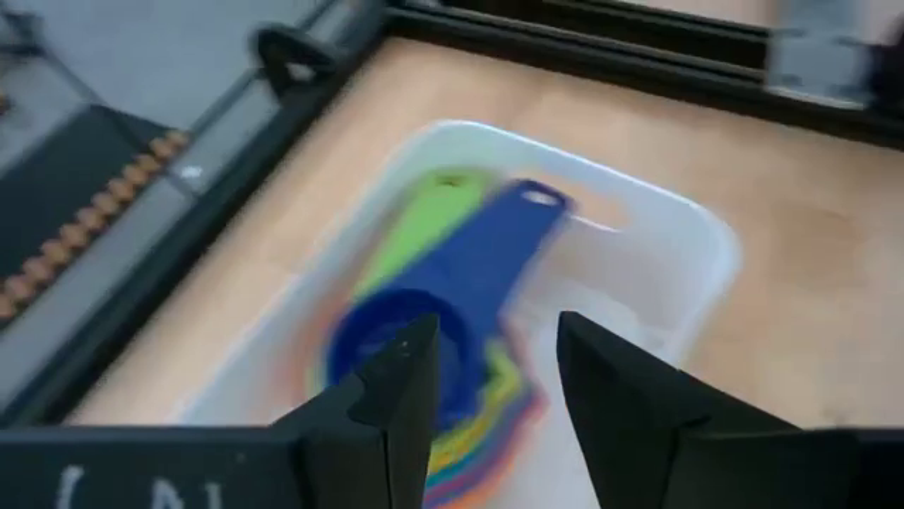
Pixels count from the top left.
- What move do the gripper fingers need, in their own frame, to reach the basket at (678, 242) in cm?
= 7.5 to the right; 0.2 up; 6.9 forward
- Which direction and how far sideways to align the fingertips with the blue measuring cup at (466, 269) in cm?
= 0.6 to the left
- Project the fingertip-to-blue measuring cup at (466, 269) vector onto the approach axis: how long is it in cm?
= 5.8
